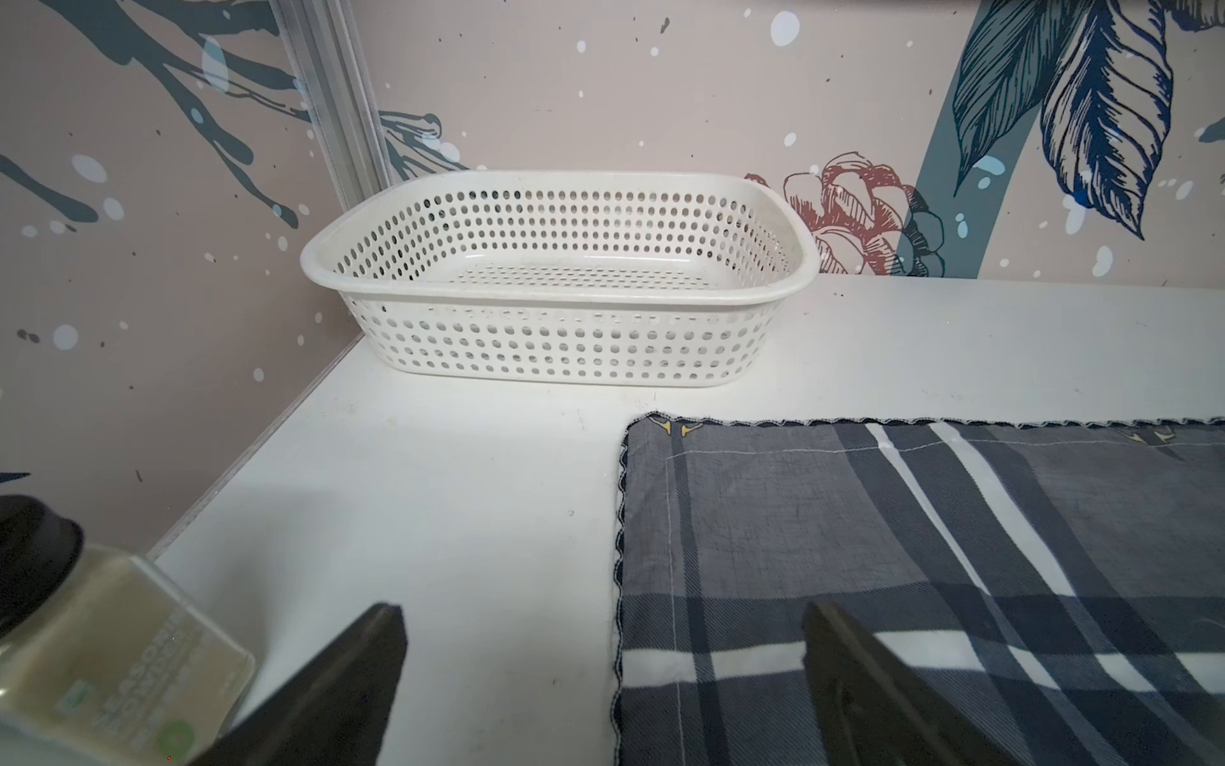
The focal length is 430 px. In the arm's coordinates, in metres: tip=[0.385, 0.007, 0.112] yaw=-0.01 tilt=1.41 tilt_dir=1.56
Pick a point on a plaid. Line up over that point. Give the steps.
Plaid: at (1023, 554)
Where the gripper would land: below the image
Gap right in the image ≈ 0.208 m
Gap up in the image ≈ 0.076 m
Image right, in the arm's axes = (cos(yaw), sin(yaw)) = (cos(-0.01), sin(-0.01)) = (1.000, -0.010)
Image up, in the arm's axes = (-sin(yaw), cos(yaw)) = (0.010, 1.000)
Move = gap right × image right + gap up × image up = 0.208 × (1.000, -0.010) + 0.076 × (0.010, 1.000) = (0.209, 0.074) m
Target = tip + move = (0.385, 0.007) + (0.209, 0.074) = (0.594, 0.081) m
Length of the move = √(0.209² + 0.074²) = 0.222 m
Lined up before moving (within 0.02 m)? 0.222 ≥ 0.02, so no
